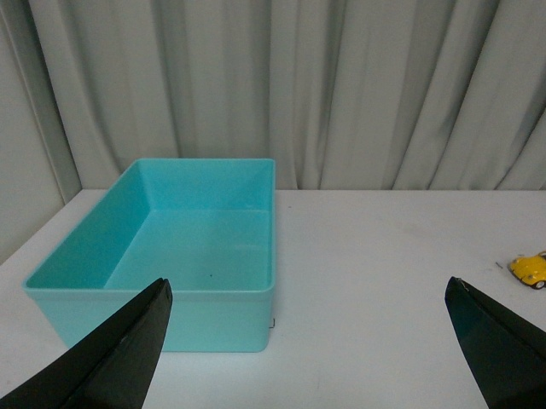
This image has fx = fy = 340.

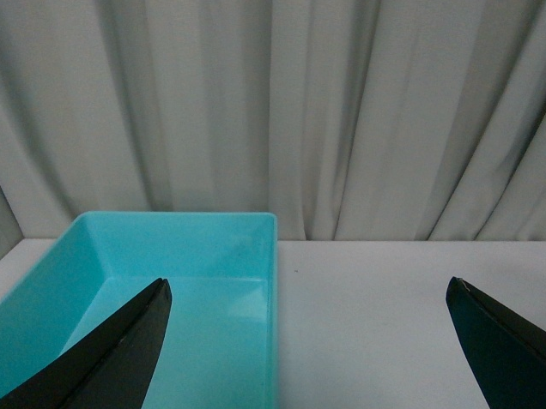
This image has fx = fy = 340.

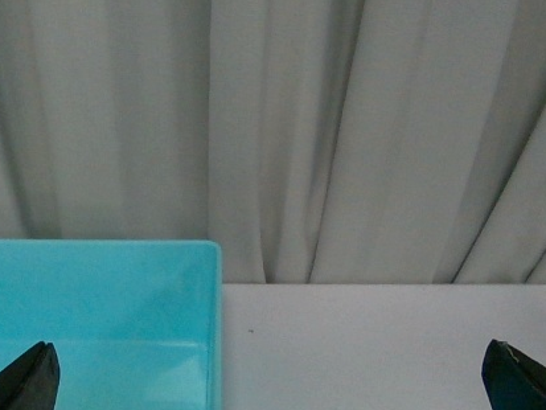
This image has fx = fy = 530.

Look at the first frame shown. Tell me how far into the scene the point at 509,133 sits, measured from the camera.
~0.600m.
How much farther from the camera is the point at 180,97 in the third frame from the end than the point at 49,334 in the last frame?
0.140m.
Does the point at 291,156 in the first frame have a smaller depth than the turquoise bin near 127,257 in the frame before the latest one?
No.
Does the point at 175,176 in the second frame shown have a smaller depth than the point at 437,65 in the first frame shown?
Yes.
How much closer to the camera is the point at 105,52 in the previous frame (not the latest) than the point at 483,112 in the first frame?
0.207m.
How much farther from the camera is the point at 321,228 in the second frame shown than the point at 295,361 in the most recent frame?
0.082m.
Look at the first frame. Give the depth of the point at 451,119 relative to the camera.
~0.613m.
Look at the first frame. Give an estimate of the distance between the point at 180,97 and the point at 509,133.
~0.580m.
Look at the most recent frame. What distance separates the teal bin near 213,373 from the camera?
~0.301m.
